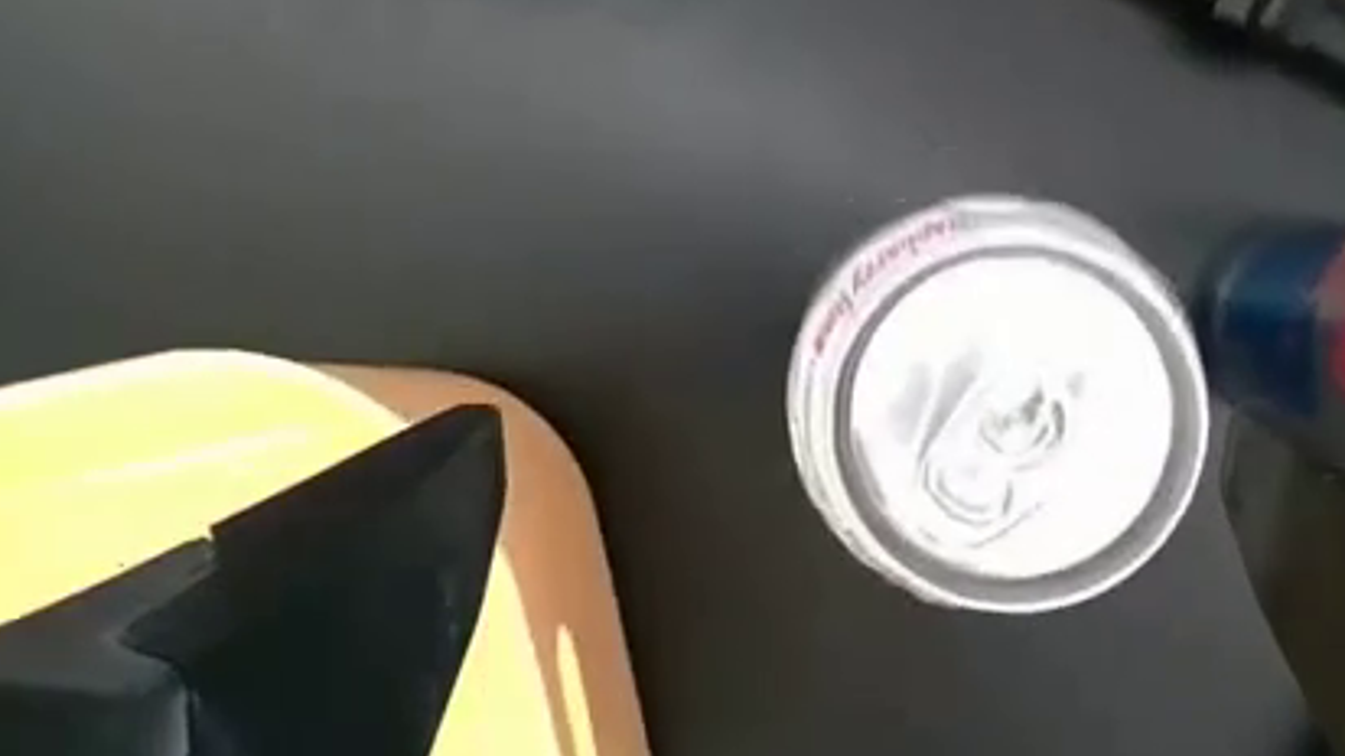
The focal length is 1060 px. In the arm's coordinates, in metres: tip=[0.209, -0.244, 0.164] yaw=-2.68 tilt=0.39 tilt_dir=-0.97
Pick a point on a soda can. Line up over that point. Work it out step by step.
Soda can: pixel (998, 408)
Going straight down, the gripper lands at: (854, 408)
Offset right in the picture ≈ 0.020 m
Offset up in the picture ≈ 0.000 m
Picture right, in the arm's axes = (cos(yaw), sin(yaw)) = (cos(-2.68), sin(-2.68)) = (-0.895, -0.445)
Picture up, in the arm's axes = (-sin(yaw), cos(yaw)) = (0.445, -0.895)
Move = offset right × picture right + offset up × picture up = 0.020 × (-0.895, -0.445) + 0.000 × (0.445, -0.895) = (-0.018, -0.009) m
Goal = tip + move = (0.209, -0.244) + (-0.018, -0.009) = (0.191, -0.253) m
Distance to move = √((-0.018)² + (-0.009)²) = 0.02012 m
Lined up before the move (within 0.02 m)? 0.02012 ≥ 0.02, so no
